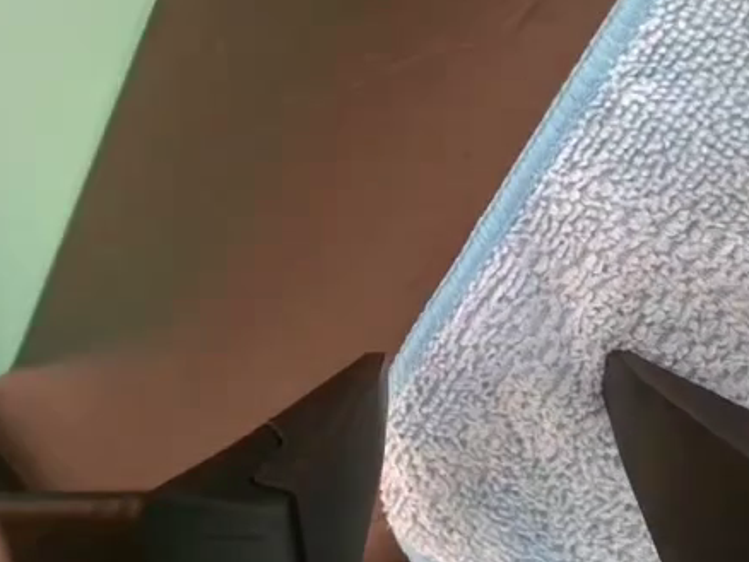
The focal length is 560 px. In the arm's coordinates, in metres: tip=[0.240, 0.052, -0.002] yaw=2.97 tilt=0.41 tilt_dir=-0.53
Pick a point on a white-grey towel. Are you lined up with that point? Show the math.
White-grey towel: pixel (737, 226)
Where the gripper would land: (510, 369)
Error right in the picture ~ 0.040 m
Error up in the picture ~ 0.031 m
Picture right, in the arm's axes = (cos(yaw), sin(yaw)) = (cos(2.97), sin(2.97)) = (-0.985, 0.171)
Picture up, in the arm's axes = (-sin(yaw), cos(yaw)) = (-0.171, -0.985)
Move = error right * picture right + error up * picture up = 0.040 * (-0.985, 0.171) + 0.031 * (-0.171, -0.985) = (-0.045, -0.024) m
Goal = tip + move = (0.240, 0.052) + (-0.045, -0.024) = (0.195, 0.028) m
Length of the move = sqrt((-0.045)**2 + (-0.024)**2) = 0.051 m
Lined up (within 0.02 m)? 0.051 >= 0.02, so no
